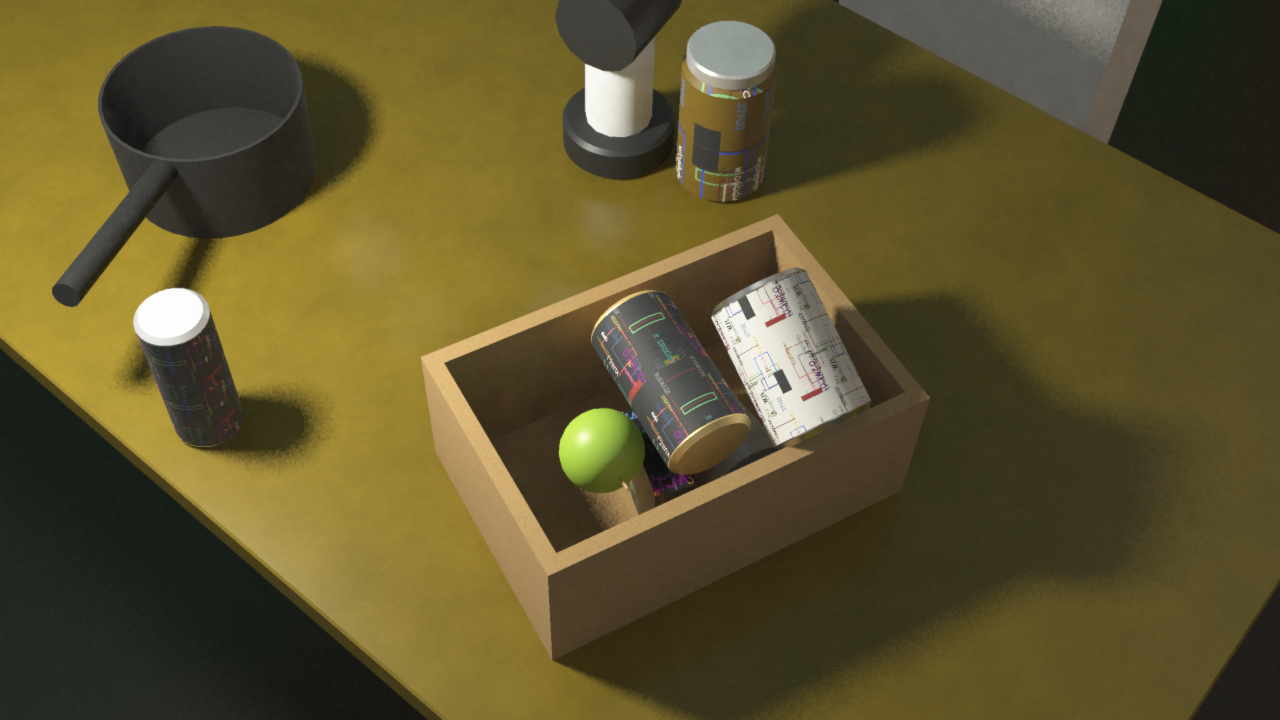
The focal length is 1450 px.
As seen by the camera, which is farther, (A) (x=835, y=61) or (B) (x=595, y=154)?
(A) (x=835, y=61)

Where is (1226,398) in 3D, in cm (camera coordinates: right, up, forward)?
(47.5, -3.1, 117.3)

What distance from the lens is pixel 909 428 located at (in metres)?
1.036

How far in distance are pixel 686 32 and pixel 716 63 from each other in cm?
26.2

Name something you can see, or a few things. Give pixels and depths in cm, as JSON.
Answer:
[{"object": "can", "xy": [670, 382], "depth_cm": 99.0}]

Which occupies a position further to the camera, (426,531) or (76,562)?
(76,562)

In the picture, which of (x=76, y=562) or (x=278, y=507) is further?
(x=76, y=562)

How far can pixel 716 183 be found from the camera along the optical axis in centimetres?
127.0

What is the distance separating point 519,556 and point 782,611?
20.1cm

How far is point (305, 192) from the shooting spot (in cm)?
128.6

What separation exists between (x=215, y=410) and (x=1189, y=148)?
2148mm

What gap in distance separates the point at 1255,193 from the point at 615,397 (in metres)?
1.899

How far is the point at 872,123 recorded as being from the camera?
4.468 feet

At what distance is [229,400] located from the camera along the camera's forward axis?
1097mm

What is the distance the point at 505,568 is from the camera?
3.427 feet

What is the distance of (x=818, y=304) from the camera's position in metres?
0.995

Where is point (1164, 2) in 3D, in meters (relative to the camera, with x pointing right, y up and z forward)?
(1.075, 0.733, 2.969)

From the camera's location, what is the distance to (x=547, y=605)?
959mm
